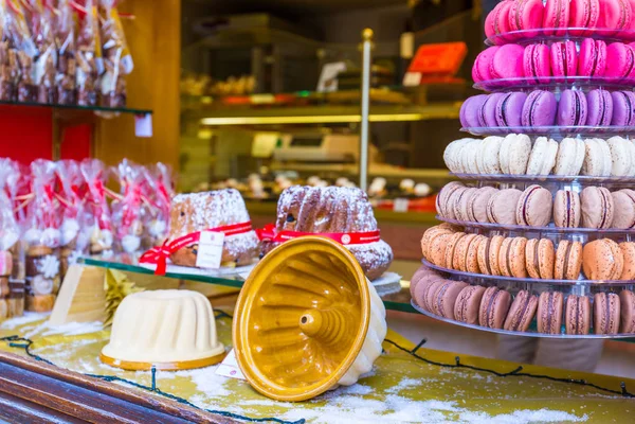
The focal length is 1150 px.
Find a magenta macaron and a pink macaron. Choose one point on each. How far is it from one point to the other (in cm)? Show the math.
Magenta macaron: pixel (537, 64), depth: about 129.5 cm
Pink macaron: pixel (564, 59), depth: about 129.4 cm
Difference in the image plane: about 3.1 cm
Depth difference = 129.5 - 129.4 = 0.1 cm
Total distance = sqrt(difference in the image plane^2 + depth difference^2) = sqrt(3.1^2 + 0.1^2) = 3.1 cm
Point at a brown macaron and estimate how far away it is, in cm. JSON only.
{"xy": [602, 260], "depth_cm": 125.3}
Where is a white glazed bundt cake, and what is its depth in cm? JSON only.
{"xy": [334, 221], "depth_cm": 156.1}
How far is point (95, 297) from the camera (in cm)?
181.8
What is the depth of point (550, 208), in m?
1.282
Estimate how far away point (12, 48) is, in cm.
184.5
